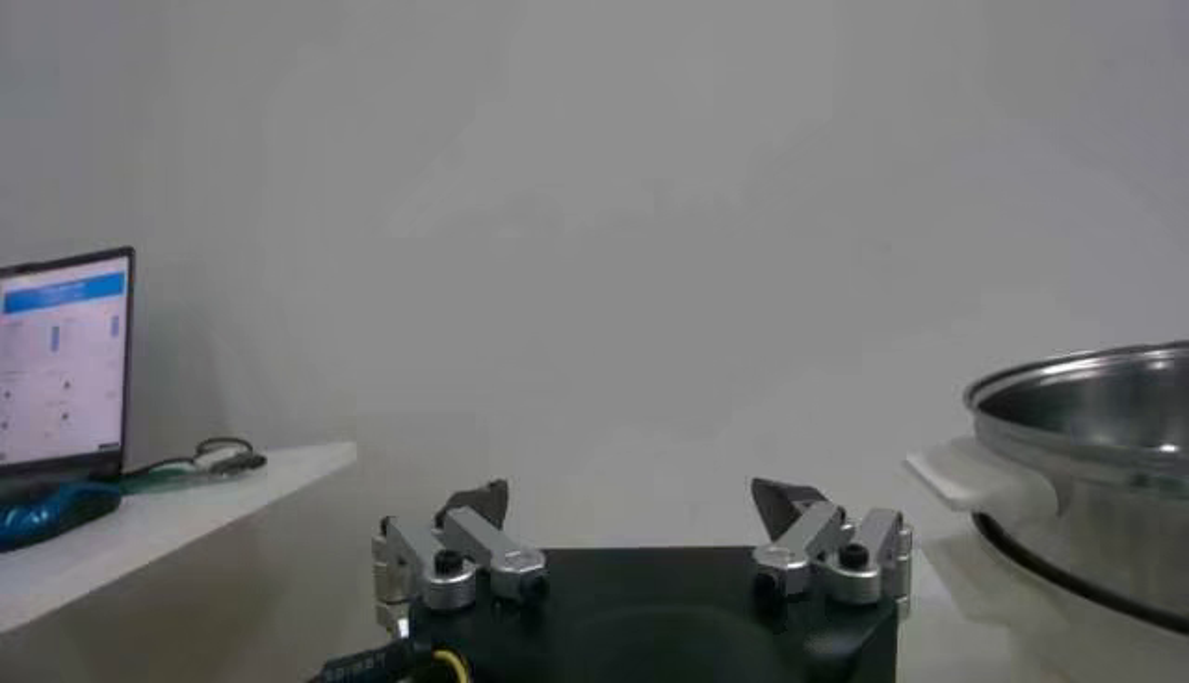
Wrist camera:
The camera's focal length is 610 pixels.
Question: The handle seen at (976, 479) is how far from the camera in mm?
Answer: ~304 mm

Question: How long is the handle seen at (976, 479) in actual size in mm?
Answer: ~73 mm

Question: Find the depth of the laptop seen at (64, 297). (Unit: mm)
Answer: ~704 mm

